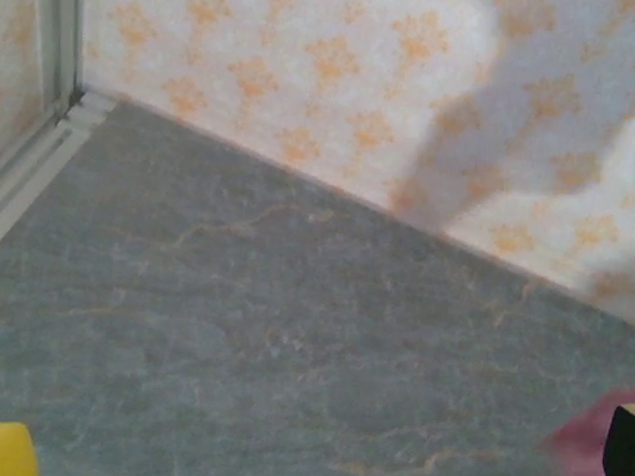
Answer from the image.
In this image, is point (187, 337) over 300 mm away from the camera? Yes.
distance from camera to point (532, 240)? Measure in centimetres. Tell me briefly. In camera coordinates, point (532, 240) has a depth of 69.9 cm.
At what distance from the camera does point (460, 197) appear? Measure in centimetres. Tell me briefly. The z-distance from the camera to point (460, 197) is 68.1 cm.
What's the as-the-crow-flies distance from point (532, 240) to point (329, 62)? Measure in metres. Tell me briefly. Point (532, 240) and point (329, 62) are 0.325 m apart.
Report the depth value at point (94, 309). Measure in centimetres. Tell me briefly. From where the picture was taken, point (94, 309) is about 52.2 cm away.
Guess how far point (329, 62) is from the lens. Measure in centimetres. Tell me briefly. In this image, the depth of point (329, 62) is roughly 59.6 cm.
